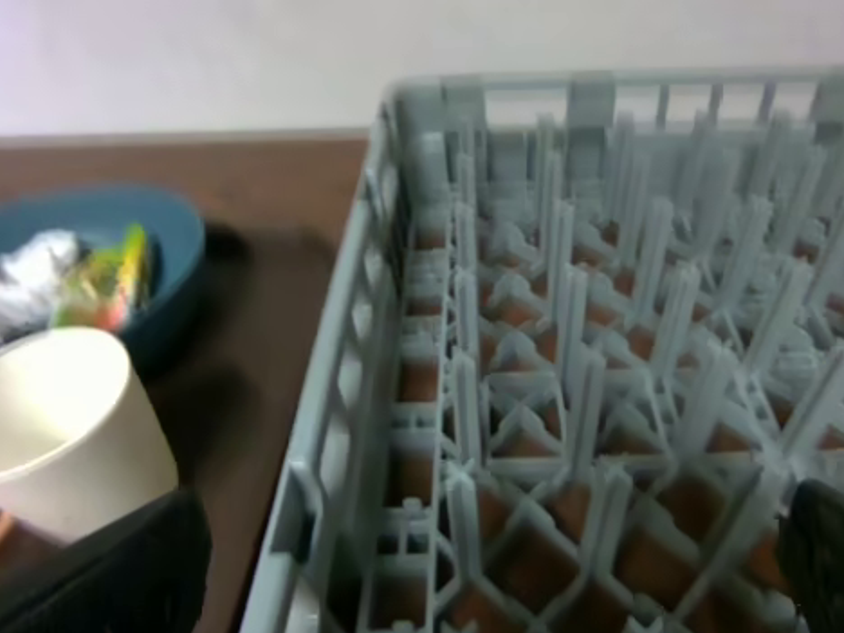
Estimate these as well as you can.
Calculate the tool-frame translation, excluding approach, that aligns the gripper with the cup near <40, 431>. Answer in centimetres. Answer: Left by 20.2 cm and down by 8.3 cm
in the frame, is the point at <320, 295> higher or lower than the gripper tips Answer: Higher
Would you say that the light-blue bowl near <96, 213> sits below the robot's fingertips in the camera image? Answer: No
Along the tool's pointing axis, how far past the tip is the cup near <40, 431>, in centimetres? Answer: 14.5 cm
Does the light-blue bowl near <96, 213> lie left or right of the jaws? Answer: Left
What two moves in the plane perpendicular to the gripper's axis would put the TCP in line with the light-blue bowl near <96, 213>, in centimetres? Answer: Left by 28.3 cm and down by 3.2 cm
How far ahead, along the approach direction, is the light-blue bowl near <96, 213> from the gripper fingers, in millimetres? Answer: 340 mm
